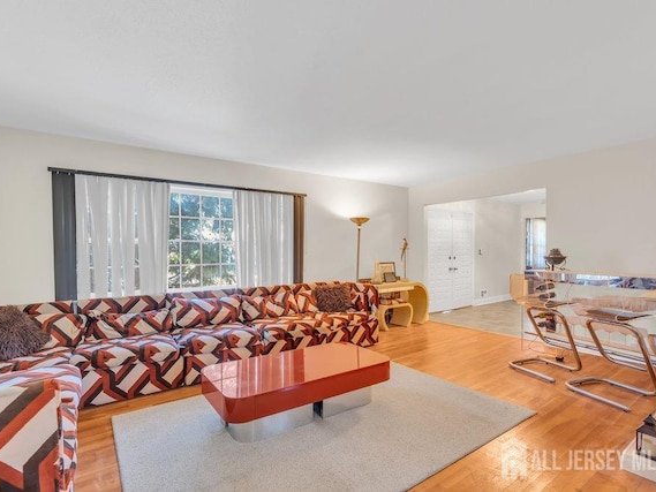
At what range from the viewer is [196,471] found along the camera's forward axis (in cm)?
181

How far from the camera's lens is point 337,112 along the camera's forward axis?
270 centimetres

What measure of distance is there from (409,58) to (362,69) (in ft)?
0.94

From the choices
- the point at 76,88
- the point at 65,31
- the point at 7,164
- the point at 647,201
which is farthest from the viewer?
the point at 647,201

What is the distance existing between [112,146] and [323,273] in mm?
3120

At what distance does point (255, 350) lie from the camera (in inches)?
128

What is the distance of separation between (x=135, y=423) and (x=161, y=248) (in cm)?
192

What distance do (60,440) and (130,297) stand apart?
7.58 feet

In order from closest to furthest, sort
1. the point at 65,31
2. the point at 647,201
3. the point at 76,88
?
the point at 65,31, the point at 76,88, the point at 647,201

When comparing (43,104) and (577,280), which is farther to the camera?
(577,280)

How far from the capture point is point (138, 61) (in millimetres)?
1891

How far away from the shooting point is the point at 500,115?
283cm

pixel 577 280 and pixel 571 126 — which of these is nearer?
pixel 571 126

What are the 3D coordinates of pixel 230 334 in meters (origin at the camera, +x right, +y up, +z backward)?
(-0.95, -0.85, -3.14)

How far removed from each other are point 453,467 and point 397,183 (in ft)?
14.9

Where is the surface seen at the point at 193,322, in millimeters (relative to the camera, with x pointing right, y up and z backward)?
(-1412, -794, -3387)

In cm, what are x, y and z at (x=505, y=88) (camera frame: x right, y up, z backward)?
(122, 109, -233)

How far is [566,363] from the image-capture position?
142 inches

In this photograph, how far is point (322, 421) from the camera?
7.73 ft

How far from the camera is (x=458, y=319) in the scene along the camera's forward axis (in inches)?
224

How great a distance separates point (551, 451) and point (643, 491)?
41 centimetres

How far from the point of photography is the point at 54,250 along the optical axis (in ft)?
10.2

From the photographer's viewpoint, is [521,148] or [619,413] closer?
[619,413]
